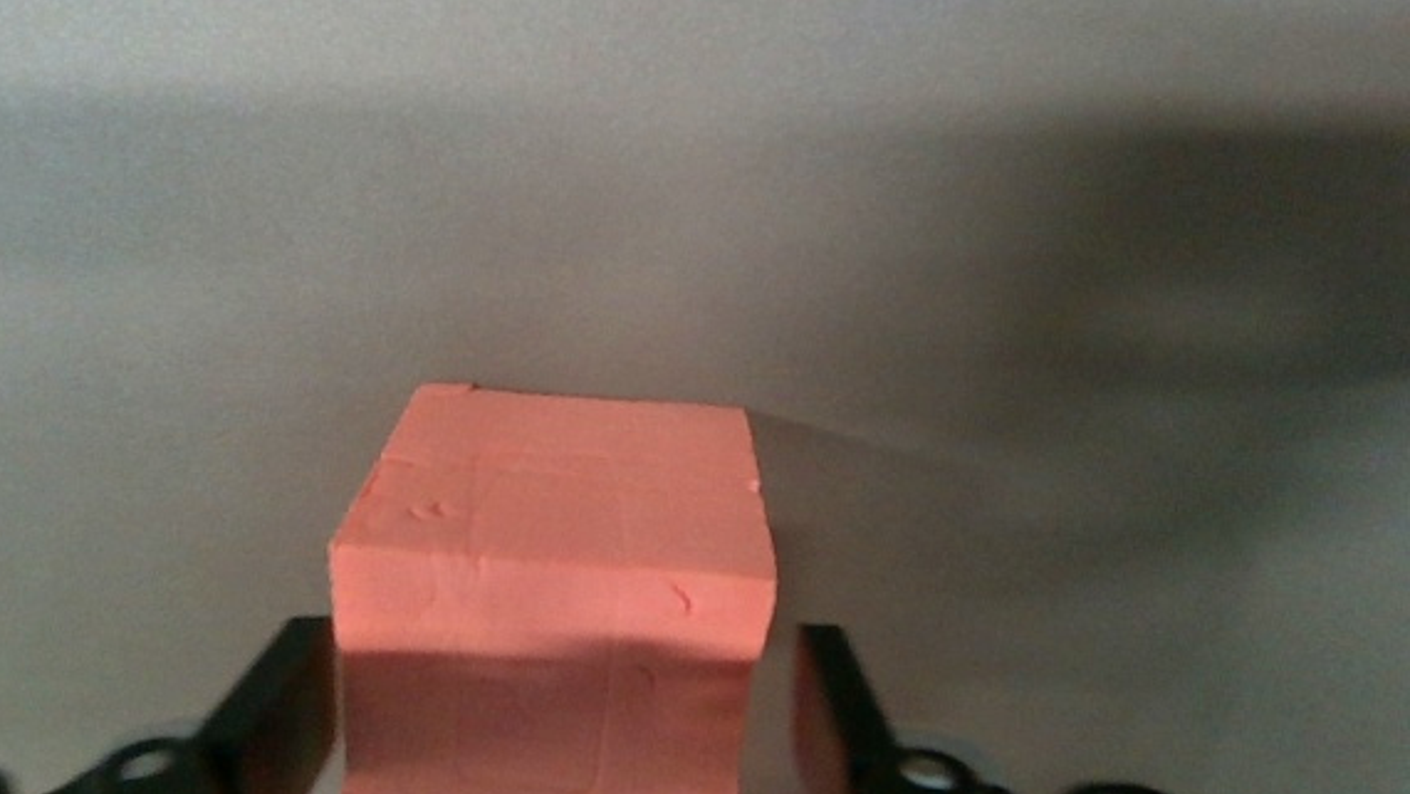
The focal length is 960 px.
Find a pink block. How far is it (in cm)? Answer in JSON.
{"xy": [555, 560], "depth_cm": 12.7}
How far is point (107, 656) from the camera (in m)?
0.206
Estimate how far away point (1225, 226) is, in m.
0.166
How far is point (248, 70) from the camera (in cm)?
16.5
